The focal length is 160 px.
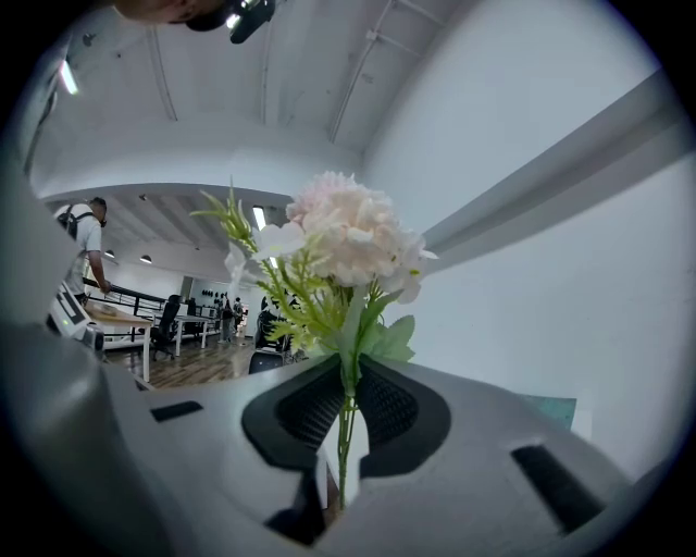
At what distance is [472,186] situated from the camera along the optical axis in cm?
47.8

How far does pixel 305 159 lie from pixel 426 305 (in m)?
1.862

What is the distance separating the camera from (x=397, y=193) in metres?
1.002

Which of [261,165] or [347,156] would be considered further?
[347,156]

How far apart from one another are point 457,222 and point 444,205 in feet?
0.315

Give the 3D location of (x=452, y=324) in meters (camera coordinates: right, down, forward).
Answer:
(0.490, 0.228, 0.679)

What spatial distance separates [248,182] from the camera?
1.310 m

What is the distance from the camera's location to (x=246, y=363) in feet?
9.194

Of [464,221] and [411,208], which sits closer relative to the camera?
[464,221]

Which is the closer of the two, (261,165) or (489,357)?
(489,357)

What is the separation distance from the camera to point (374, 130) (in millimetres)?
1518

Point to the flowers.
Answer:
[355, 233]

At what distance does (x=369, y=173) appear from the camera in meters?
1.552

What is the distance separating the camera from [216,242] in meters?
4.327

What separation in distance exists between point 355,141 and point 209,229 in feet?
15.164

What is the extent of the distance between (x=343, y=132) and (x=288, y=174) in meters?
0.871

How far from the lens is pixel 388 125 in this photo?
121.1cm

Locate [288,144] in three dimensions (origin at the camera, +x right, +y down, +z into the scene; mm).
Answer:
(-696, -1535, 1537)
